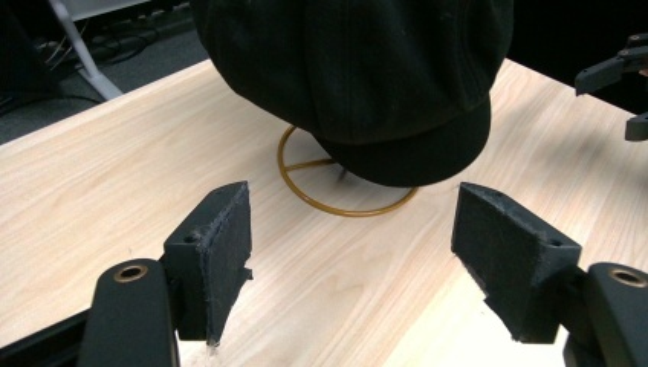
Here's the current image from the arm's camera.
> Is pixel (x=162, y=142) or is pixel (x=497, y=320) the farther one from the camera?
pixel (x=162, y=142)
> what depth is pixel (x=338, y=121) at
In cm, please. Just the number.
19.5
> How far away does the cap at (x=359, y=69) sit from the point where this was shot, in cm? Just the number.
17.7
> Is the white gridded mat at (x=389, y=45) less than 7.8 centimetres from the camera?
Can't see any white gridded mat.
